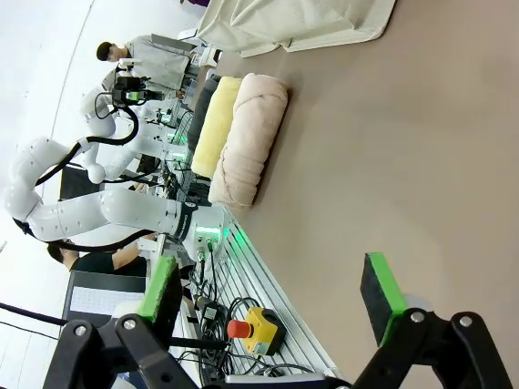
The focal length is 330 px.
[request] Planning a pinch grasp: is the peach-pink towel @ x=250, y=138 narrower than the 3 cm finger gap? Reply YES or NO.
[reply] NO
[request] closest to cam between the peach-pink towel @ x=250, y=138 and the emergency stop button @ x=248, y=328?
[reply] the peach-pink towel
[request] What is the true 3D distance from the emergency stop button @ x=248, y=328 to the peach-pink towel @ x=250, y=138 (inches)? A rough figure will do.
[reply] 15 in
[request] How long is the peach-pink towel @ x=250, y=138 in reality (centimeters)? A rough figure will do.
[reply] 21 cm
